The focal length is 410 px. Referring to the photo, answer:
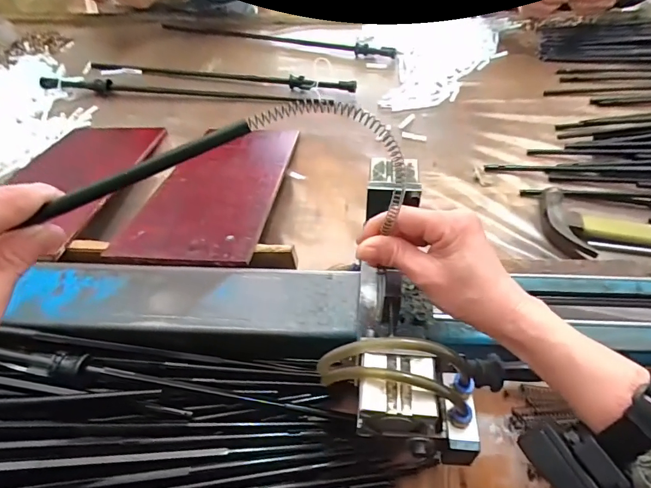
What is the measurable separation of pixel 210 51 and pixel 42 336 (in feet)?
2.440

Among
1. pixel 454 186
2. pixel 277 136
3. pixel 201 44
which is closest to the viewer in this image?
pixel 454 186

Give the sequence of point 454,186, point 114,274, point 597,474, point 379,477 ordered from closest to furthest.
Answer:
point 597,474
point 379,477
point 114,274
point 454,186

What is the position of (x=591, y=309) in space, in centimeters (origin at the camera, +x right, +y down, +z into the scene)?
(32.4, 8.0, 49.1)

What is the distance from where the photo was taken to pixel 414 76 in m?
0.843

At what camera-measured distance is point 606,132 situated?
69.3 cm

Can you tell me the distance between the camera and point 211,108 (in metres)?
0.806

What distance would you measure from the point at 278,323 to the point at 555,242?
0.403 meters

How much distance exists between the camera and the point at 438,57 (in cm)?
87.2

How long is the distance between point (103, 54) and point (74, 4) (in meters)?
0.526

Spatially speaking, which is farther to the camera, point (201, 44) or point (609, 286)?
point (201, 44)

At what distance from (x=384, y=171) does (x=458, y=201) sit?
23.3 cm

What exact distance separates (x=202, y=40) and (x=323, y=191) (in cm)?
58.5

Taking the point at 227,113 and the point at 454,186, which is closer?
the point at 454,186

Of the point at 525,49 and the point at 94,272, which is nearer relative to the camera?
the point at 94,272

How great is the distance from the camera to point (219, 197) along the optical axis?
22.23 inches

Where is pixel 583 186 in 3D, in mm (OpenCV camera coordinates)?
(402, -89, 628)

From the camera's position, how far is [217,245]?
481mm

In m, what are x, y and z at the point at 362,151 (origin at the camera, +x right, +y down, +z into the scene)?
(0.064, -0.158, 0.706)

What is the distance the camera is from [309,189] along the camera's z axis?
25.62 inches

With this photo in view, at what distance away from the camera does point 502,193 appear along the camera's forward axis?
0.625 meters

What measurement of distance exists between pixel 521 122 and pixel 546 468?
62.2 cm

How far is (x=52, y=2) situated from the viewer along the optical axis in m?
1.239
